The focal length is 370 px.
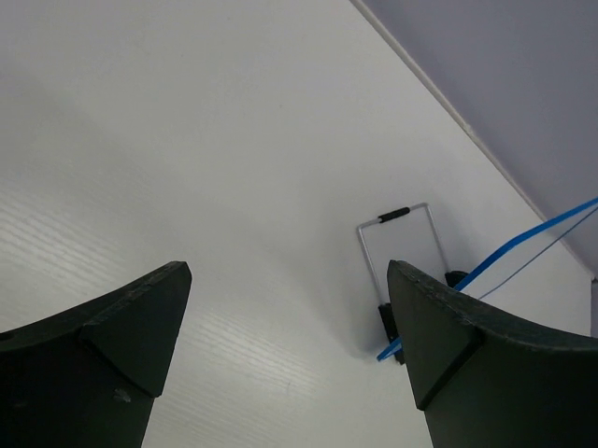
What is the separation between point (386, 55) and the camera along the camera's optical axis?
0.56m

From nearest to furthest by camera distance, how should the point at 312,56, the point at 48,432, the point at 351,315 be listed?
the point at 48,432
the point at 351,315
the point at 312,56

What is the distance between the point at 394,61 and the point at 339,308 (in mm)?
399

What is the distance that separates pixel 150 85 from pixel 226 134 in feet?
0.27

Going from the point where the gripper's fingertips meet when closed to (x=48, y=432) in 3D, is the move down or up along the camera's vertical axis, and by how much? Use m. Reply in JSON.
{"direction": "down", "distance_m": 0.024}

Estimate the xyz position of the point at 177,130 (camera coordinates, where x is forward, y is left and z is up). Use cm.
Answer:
(34.5, 11.7, 9.4)

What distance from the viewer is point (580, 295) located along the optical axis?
0.78 m

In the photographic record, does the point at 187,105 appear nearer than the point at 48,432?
No

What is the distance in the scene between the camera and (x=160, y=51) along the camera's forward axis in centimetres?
35.2

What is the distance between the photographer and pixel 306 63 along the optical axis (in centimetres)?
45.9

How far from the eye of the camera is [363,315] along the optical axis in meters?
0.43

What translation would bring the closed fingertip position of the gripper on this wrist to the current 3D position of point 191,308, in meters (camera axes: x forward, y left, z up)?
(0.169, 0.091, -0.053)

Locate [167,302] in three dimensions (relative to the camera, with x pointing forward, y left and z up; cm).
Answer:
(12.8, 4.7, -2.6)

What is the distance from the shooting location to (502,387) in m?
0.07

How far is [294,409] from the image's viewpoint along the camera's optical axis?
0.35 m

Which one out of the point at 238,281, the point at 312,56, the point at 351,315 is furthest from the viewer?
the point at 312,56

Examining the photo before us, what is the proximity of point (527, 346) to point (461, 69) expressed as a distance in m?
0.63

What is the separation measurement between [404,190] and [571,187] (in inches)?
15.91

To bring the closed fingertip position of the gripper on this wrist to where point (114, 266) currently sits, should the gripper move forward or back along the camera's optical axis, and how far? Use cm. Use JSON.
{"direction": "forward", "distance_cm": 14.2}

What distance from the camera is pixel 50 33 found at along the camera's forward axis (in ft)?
0.99

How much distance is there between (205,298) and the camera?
0.33 meters

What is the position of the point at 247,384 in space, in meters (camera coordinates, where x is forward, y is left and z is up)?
(0.332, 0.050, -0.141)

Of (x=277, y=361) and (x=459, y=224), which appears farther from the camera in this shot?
(x=459, y=224)

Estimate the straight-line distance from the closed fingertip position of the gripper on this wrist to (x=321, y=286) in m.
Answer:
0.26

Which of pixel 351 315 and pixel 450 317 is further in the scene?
pixel 351 315

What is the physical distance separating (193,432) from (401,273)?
25.6 centimetres

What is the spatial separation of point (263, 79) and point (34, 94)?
223 mm
